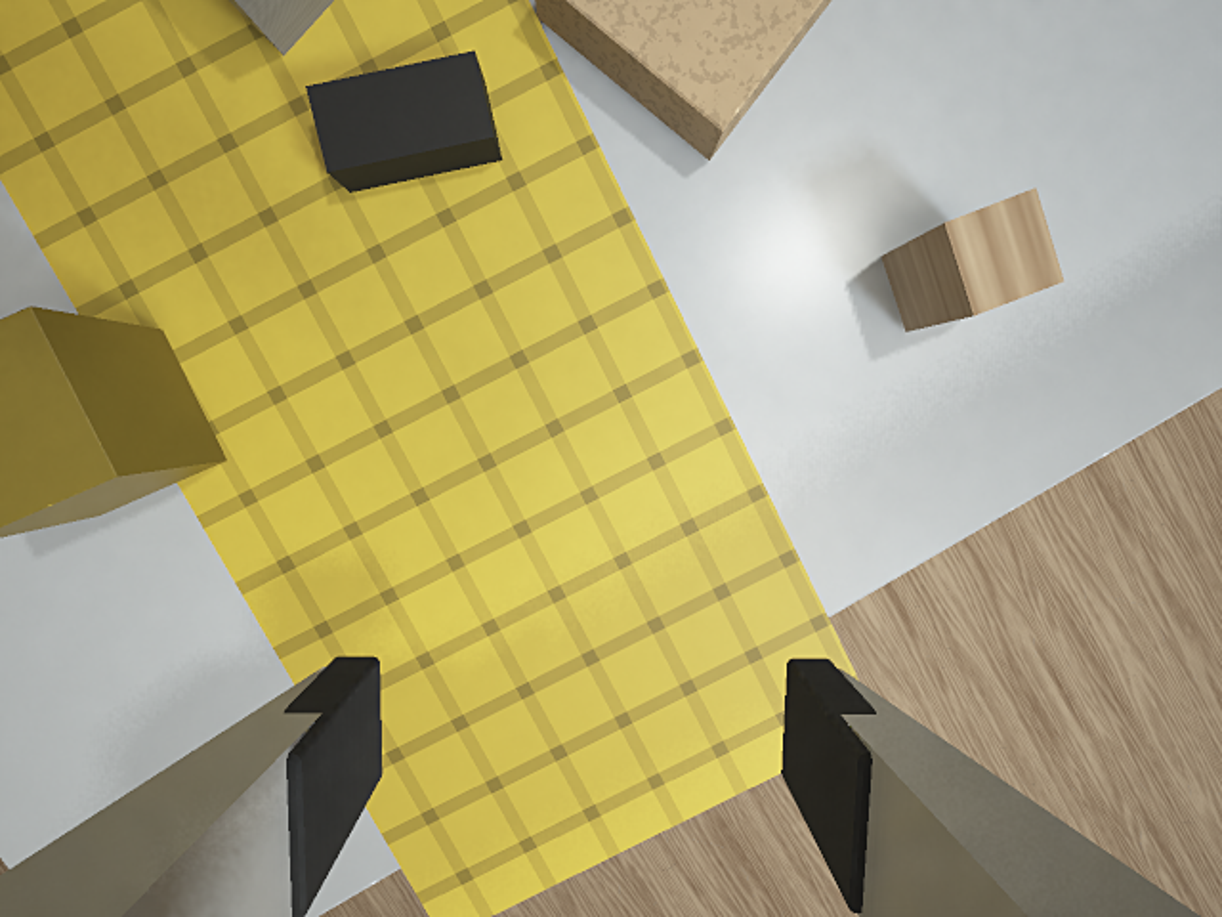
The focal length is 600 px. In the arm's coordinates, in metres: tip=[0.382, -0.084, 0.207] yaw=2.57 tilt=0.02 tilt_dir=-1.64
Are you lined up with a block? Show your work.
Block: pixel (974, 262)
Spot straight below the gripper: (591, 523)
Error right in the picture ≈ 0.128 m
Error up in the picture ≈ 0.099 m
Picture right, in the arm's axes = (cos(yaw), sin(yaw)) = (cos(2.57), sin(2.57)) = (-0.841, 0.541)
Picture up, in the arm's axes = (-sin(yaw), cos(yaw)) = (-0.541, -0.841)
Move = error right * picture right + error up * picture up = 0.128 * (-0.841, 0.541) + 0.099 * (-0.541, -0.841) = (-0.161, -0.014) m
New position = tip + move = (0.382, -0.084) + (-0.161, -0.014) = (0.221, -0.098) m
Distance to move = sqrt((-0.161)^2 + (-0.014)^2) = 0.162 m
Lined up (within 0.02 m)? 0.162 >= 0.02, so no
